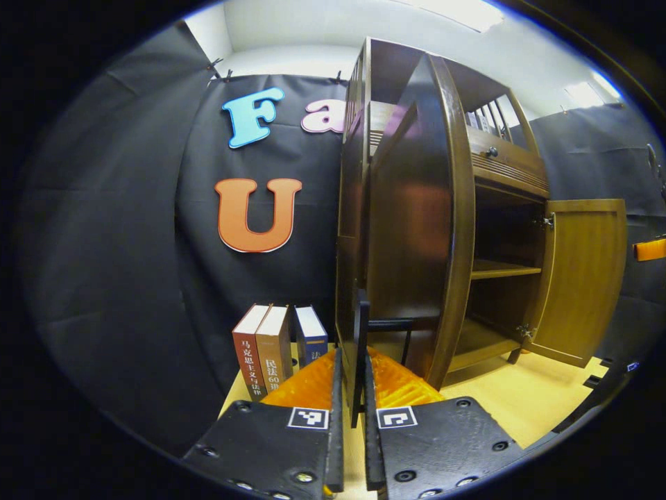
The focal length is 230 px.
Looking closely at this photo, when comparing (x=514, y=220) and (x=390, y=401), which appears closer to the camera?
(x=390, y=401)

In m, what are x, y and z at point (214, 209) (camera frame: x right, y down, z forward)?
(-0.429, -0.165, 0.710)

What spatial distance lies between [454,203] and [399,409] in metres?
0.107

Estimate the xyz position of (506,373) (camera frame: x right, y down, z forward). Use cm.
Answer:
(49.9, 41.5, 40.1)

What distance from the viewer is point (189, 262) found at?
27.84 inches

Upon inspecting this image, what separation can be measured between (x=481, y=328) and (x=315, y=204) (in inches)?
31.00

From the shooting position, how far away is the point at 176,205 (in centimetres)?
66.5

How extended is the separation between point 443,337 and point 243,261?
0.752 metres

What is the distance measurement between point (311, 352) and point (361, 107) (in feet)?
1.650

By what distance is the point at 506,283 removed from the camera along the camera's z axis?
0.553 meters

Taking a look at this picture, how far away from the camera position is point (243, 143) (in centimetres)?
70.5

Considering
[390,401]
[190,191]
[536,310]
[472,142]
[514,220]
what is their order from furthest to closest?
[190,191] > [514,220] > [536,310] > [472,142] > [390,401]

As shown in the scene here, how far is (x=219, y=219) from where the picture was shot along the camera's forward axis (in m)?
0.718

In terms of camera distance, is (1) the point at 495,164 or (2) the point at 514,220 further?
(2) the point at 514,220

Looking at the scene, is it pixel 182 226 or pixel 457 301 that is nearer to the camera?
pixel 457 301

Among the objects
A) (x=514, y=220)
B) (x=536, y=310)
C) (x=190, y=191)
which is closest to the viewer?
(x=536, y=310)

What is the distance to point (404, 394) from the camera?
0.244 feet

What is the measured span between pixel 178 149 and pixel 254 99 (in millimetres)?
392

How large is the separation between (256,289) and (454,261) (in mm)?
767

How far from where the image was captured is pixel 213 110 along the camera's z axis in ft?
2.135

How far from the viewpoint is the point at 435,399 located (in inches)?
2.60

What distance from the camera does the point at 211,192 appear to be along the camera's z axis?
27.55 inches

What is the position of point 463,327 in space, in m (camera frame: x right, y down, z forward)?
(0.460, 0.316, 0.647)
